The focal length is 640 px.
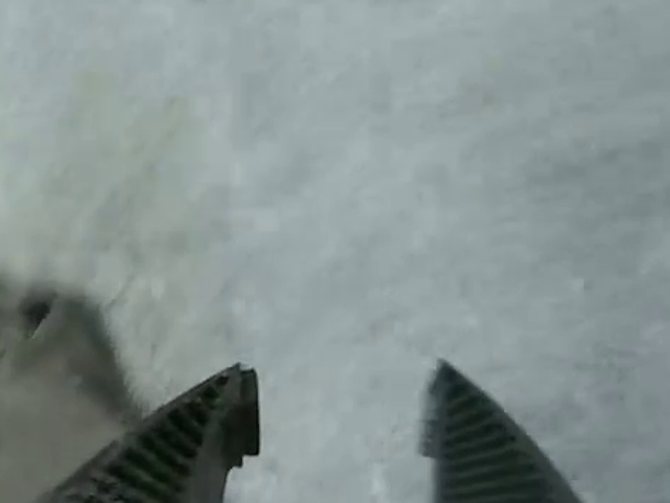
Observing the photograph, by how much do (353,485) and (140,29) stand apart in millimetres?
227

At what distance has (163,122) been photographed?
11.52 inches

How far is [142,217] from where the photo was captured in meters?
0.290

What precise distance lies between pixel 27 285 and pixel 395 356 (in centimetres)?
17.1

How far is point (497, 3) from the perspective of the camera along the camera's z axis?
0.289 meters

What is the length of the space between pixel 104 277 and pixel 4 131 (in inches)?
3.32

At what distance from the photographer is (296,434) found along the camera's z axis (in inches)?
11.06

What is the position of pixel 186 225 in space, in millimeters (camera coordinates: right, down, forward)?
(-68, -12, 289)

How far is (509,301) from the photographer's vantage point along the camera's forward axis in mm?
281

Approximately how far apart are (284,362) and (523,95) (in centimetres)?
15.5

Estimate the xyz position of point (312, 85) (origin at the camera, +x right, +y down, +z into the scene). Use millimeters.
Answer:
(-10, -74, 291)

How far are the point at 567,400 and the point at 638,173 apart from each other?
0.100m

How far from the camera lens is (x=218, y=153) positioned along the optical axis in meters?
0.291

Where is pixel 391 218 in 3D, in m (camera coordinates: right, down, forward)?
(0.025, -0.014, 0.285)

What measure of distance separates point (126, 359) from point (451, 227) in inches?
6.15

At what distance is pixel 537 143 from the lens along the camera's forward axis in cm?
28.5

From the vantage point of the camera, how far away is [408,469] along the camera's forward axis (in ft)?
0.914

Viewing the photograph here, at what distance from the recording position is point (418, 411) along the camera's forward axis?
28.0 centimetres
